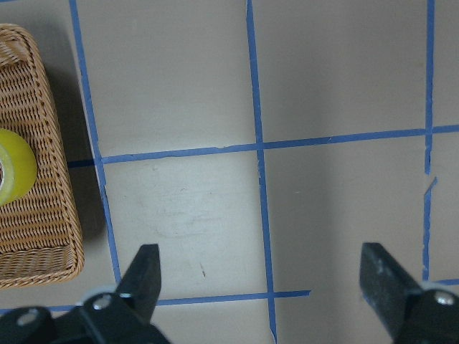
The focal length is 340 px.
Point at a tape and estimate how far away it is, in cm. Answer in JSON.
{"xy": [18, 163], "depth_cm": 45.0}
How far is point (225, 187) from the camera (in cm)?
49.5
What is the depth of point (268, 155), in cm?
48.5
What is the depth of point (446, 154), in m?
0.48
